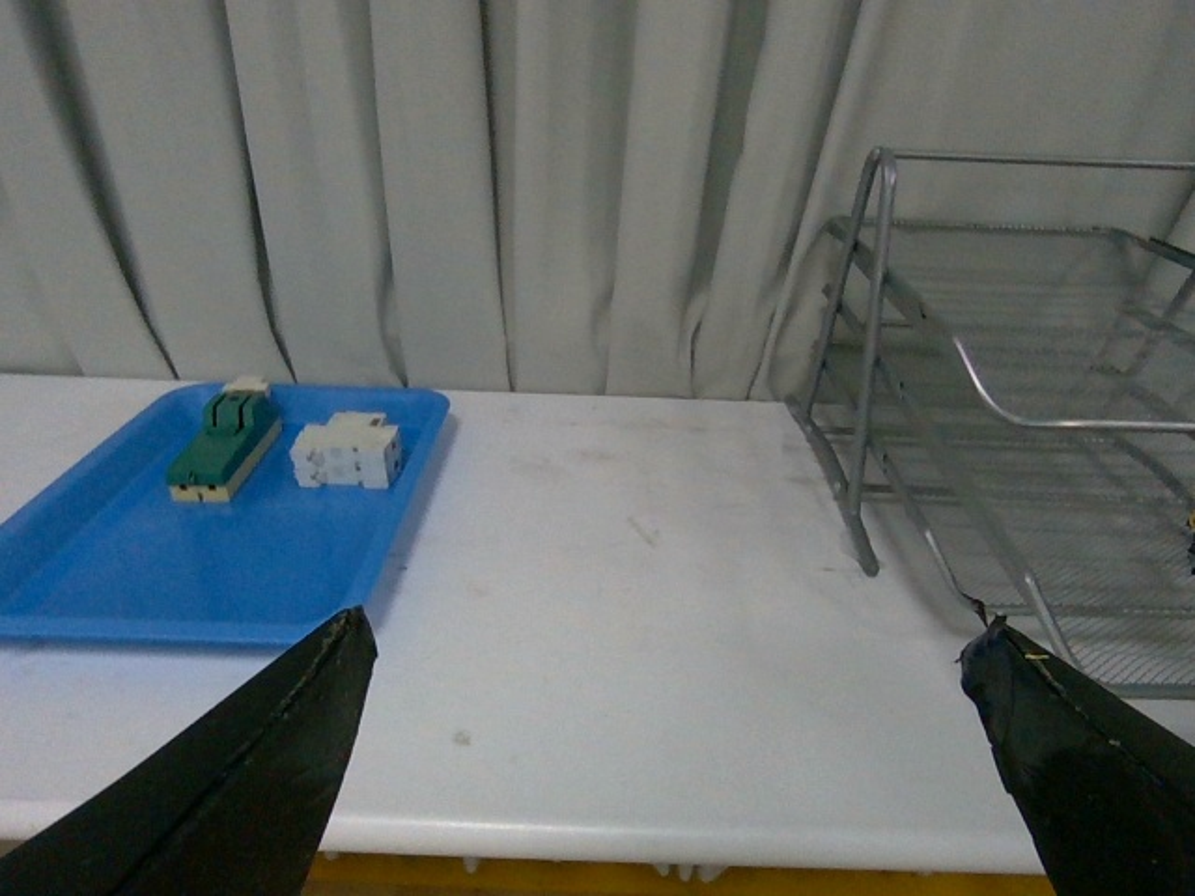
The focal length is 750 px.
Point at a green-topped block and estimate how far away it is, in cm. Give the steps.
Location: (223, 445)
Endpoints: (200, 431), (255, 467)
Apparent span = √((255 − 200)² + (467 − 431)²) = 66 px
True span ≈ 5.4 cm
Distance from the camera = focal length × true span ÷ apparent span = 750 × 5.4 ÷ 66 = 61.4 cm
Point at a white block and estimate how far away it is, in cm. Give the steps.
Location: (344, 454)
Endpoints: (292, 448), (402, 451)
Apparent span = √((402 − 292)² + (451 − 448)²) = 110 px
True span ≈ 8.4 cm
Distance from the camera = focal length × true span ÷ apparent span = 750 × 8.4 ÷ 110 = 57.3 cm
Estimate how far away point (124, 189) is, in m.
0.65
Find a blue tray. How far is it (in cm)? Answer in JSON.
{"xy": [114, 559], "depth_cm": 52.1}
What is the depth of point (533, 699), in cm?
42.6
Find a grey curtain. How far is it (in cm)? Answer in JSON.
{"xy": [376, 189], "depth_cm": 64.4}
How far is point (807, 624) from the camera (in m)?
0.49
